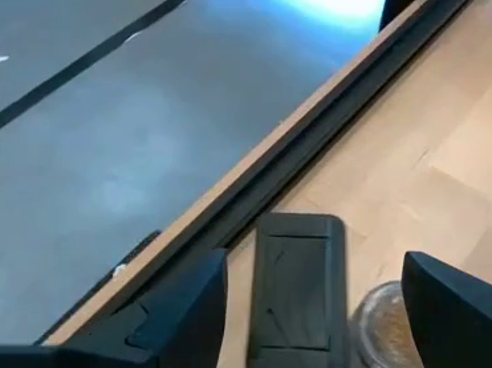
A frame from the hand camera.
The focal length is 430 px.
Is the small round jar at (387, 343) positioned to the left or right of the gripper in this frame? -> The small round jar at (387, 343)? right.
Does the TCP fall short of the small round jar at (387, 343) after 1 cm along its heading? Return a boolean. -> true
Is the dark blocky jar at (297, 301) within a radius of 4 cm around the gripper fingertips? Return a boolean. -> true
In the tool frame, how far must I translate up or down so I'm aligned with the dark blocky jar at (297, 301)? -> You'd move 2.2 cm down.
